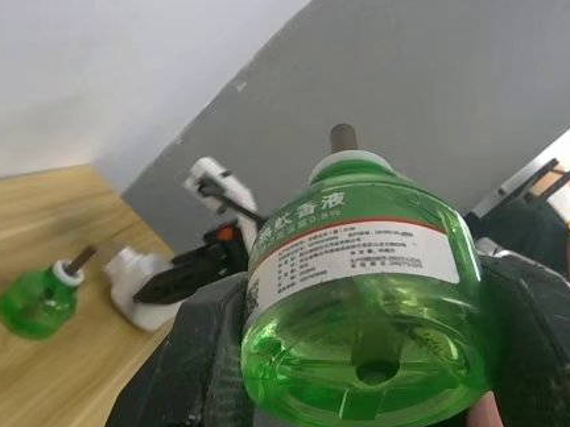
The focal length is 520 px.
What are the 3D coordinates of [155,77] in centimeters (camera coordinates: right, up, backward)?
(-14.4, 15.2, -60.4)

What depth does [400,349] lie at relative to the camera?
0.256ft

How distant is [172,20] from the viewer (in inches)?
20.33

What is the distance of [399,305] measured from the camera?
2.85 inches

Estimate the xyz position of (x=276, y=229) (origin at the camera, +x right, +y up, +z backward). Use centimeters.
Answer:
(-0.1, -0.3, -9.2)

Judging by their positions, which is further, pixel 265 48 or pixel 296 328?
pixel 265 48

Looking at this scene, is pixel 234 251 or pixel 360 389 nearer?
pixel 360 389

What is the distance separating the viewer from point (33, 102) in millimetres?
460

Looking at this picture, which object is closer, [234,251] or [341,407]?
[341,407]

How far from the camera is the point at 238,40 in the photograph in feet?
2.386

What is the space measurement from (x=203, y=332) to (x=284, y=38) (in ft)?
2.631

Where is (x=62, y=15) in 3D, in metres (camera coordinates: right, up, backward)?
(-0.157, 0.140, -0.387)

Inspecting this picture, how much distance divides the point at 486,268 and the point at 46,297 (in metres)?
0.385

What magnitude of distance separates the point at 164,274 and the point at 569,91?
2.391 ft

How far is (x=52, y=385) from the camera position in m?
0.394

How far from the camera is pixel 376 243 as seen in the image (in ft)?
0.257

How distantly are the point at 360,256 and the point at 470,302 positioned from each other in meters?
0.018

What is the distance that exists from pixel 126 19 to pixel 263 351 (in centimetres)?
43.5

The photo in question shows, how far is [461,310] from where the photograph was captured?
0.074m

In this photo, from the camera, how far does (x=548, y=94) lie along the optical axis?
32.90 inches

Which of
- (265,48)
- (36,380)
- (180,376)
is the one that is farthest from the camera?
(265,48)

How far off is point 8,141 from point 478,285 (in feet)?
1.621

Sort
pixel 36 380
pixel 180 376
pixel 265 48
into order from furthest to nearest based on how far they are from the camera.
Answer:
1. pixel 265 48
2. pixel 36 380
3. pixel 180 376
